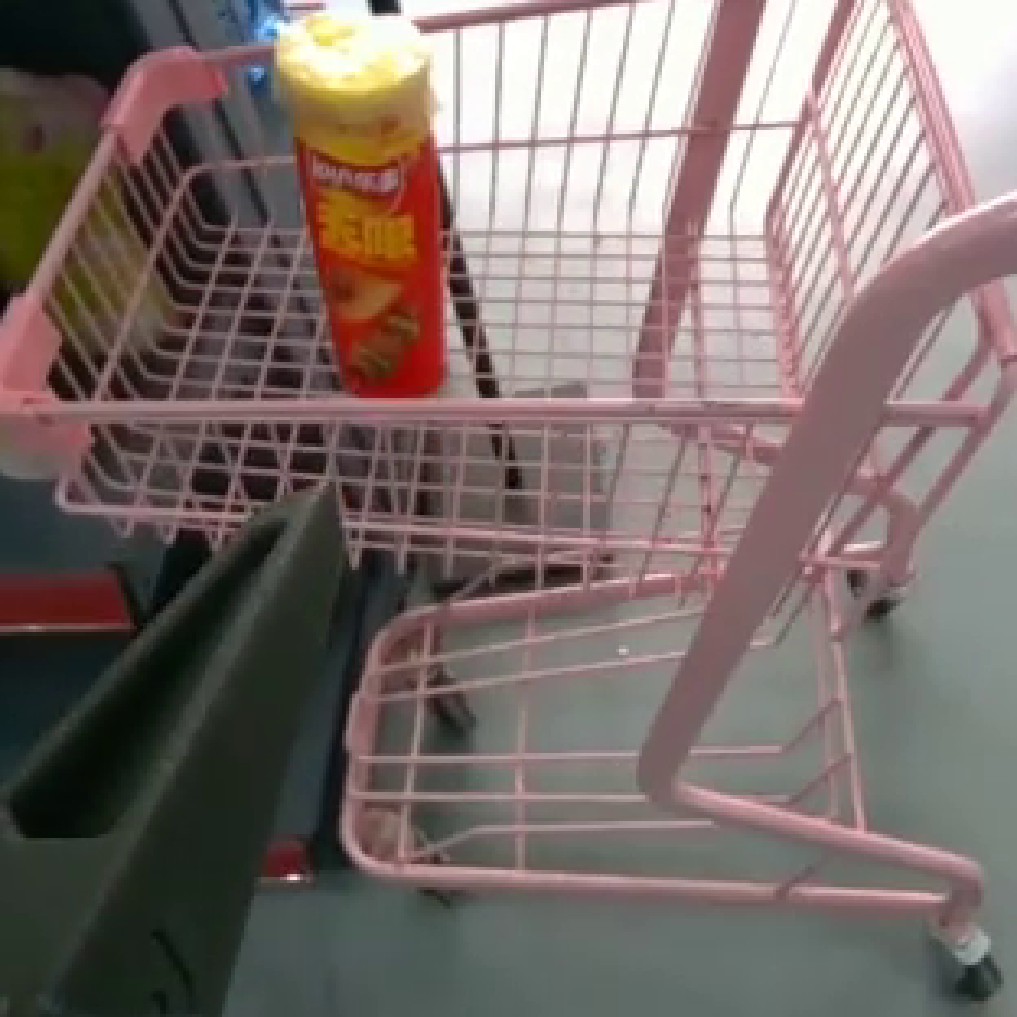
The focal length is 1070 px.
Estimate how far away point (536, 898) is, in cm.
105.7
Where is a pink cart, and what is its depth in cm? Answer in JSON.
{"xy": [529, 702], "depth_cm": 114.9}
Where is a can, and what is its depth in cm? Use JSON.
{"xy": [350, 60], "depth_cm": 47.5}
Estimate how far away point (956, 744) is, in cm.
113.5
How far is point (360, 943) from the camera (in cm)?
103.7
